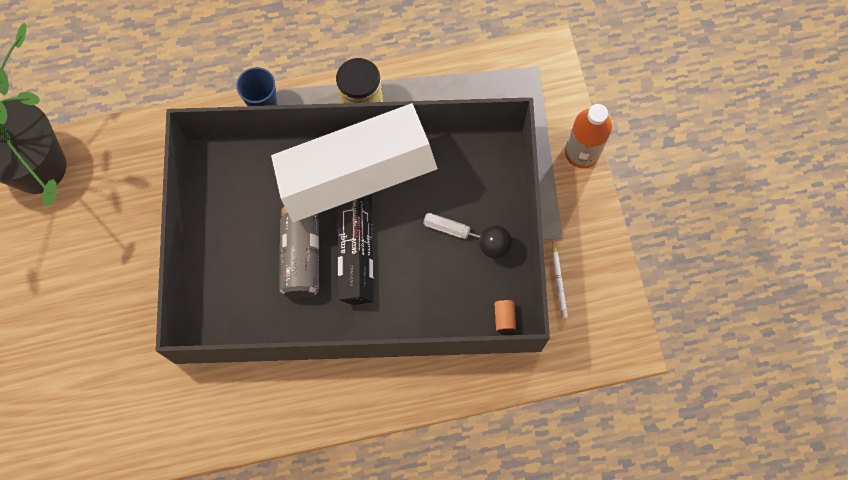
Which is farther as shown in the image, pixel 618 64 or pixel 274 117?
pixel 618 64

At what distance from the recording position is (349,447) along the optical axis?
2499mm

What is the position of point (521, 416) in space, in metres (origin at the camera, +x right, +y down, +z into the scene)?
(0.248, 0.450, 2.520)

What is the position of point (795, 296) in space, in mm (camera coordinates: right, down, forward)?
(979, 149, 2605)

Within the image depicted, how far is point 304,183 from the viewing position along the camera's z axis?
1.55m

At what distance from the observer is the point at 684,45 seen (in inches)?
110.79

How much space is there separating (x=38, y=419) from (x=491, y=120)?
892mm

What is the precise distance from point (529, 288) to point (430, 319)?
0.568 feet

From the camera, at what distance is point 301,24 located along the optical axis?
2.84m

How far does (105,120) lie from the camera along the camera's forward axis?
5.722 feet

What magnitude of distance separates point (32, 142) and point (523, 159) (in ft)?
2.67

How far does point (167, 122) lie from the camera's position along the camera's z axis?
5.281 feet

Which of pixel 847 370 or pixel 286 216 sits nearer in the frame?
pixel 286 216

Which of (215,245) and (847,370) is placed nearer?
(215,245)

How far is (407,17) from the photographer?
2.84 meters

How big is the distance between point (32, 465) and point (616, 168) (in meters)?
1.71

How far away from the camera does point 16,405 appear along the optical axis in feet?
5.26
